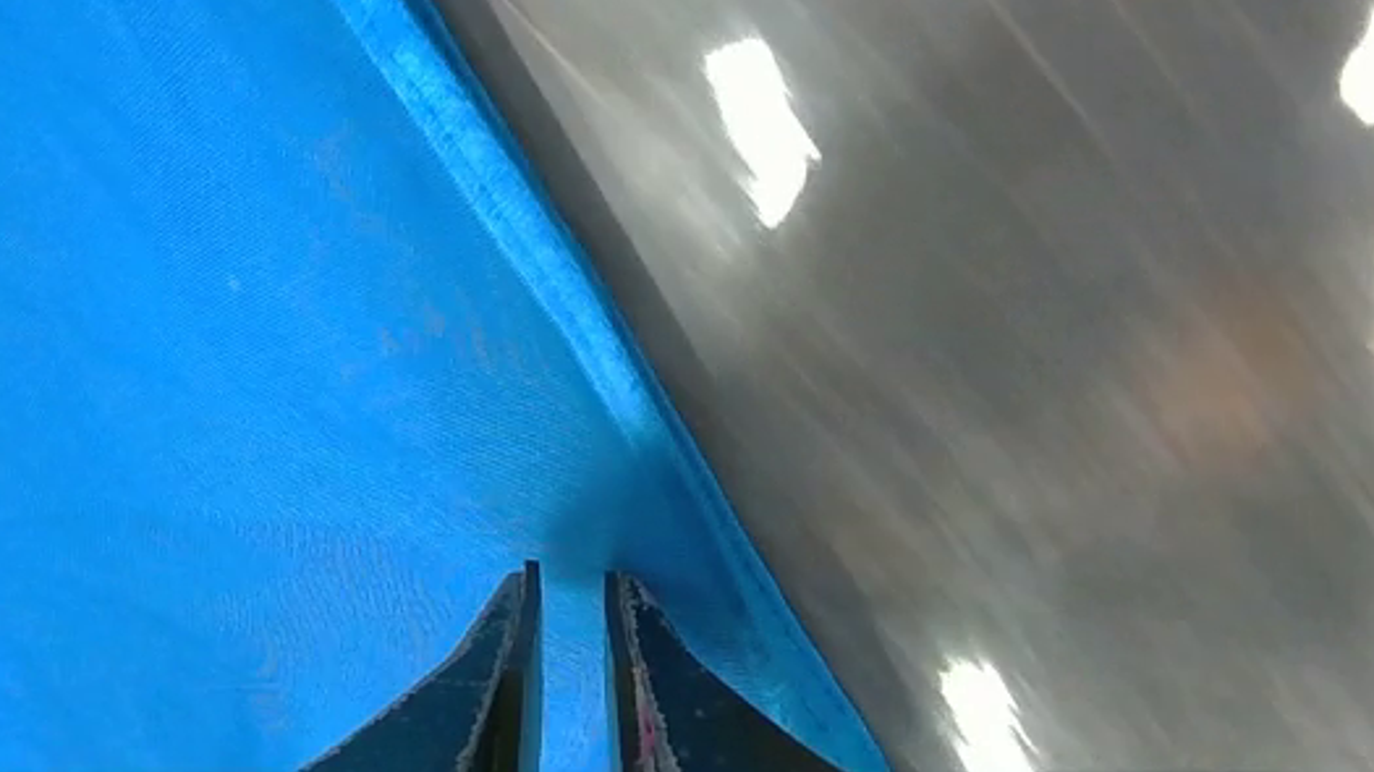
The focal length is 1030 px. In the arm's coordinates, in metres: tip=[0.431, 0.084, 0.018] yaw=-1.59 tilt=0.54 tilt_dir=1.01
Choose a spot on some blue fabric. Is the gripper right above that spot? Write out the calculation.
Blue fabric: at (192, 354)
Going straight down, the gripper lands at: (576, 593)
Offset right in the image ≈ -0.068 m
Offset up in the image ≈ 0.023 m
Image right, in the arm's axes = (cos(yaw), sin(yaw)) = (cos(-1.59), sin(-1.59)) = (-0.019, -1.000)
Image up, in the arm's axes = (-sin(yaw), cos(yaw)) = (1.000, -0.019)
Move = offset right × image right + offset up × image up = -0.068 × (-0.019, -1.000) + 0.023 × (1.000, -0.019) = (0.024, 0.068) m
Target = tip + move = (0.431, 0.084) + (0.024, 0.068) = (0.455, 0.152) m
Length of the move = √(0.024² + 0.068²) = 0.072 m
Lined up (within 0.02 m)? 0.072 ≥ 0.02, so no
